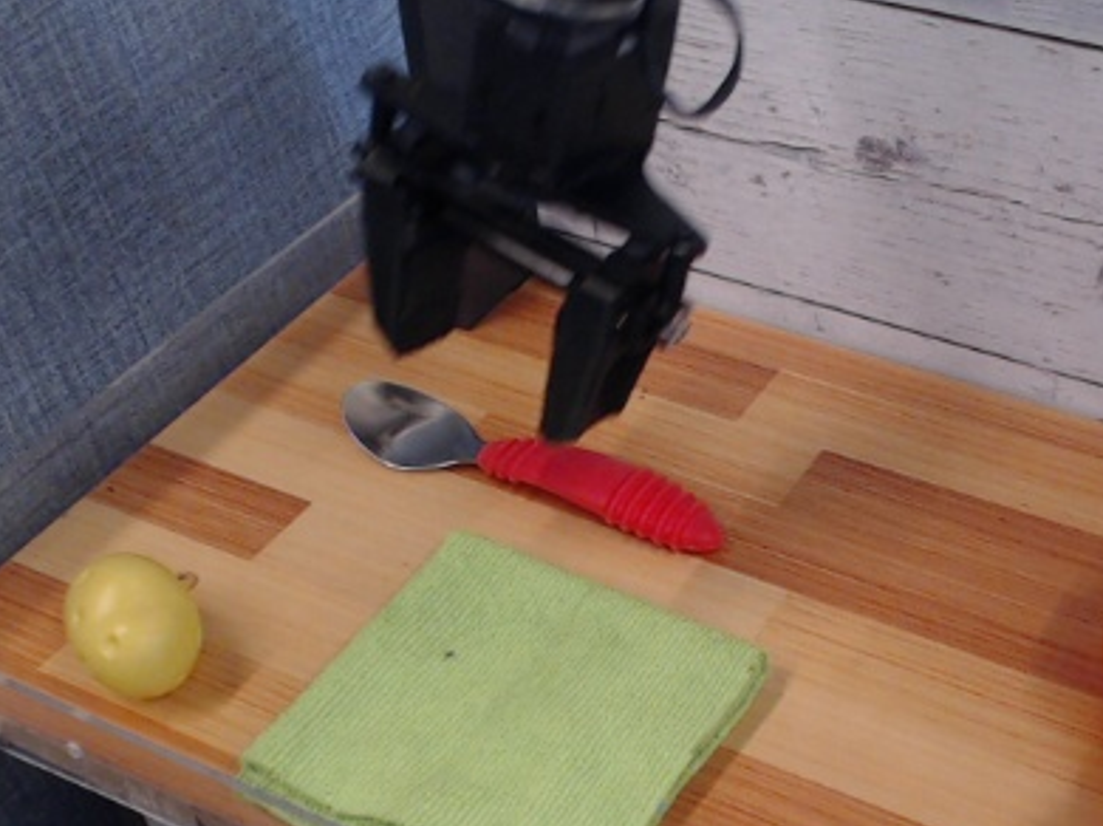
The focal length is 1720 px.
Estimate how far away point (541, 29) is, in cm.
38.8
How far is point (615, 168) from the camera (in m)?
0.425
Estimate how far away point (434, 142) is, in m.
0.437
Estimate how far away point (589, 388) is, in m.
0.428
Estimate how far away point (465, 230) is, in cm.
43.6
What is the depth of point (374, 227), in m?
0.438
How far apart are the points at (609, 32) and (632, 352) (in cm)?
8.6
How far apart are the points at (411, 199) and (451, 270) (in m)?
0.034
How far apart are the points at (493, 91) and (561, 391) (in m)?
0.073
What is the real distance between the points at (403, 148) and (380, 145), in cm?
1.1
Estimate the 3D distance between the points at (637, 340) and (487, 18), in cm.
8.3
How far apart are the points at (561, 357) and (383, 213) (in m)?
0.060
